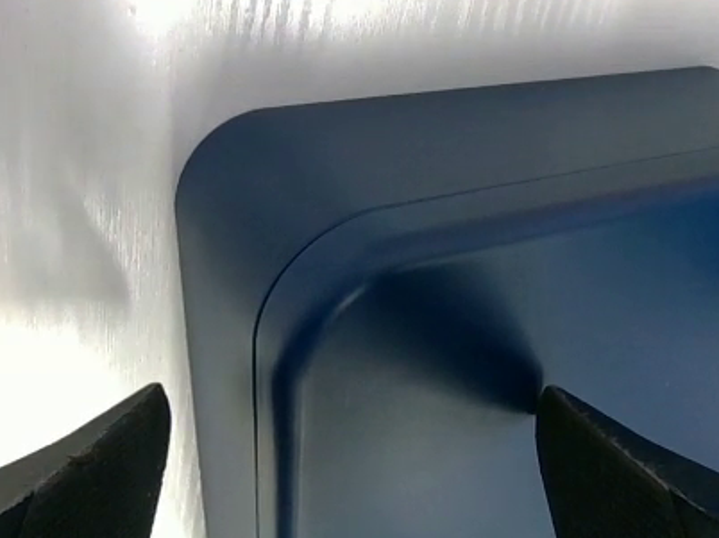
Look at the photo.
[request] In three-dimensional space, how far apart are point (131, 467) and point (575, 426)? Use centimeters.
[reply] 8.0
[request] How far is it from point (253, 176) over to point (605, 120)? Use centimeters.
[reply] 8.5
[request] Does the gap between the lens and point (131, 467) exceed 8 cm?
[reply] Yes.
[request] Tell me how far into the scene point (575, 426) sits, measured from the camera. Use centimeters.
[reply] 12.2
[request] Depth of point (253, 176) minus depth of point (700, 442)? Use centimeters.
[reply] -5.9
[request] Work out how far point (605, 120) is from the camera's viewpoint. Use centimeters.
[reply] 16.5
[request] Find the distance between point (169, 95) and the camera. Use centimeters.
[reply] 14.6
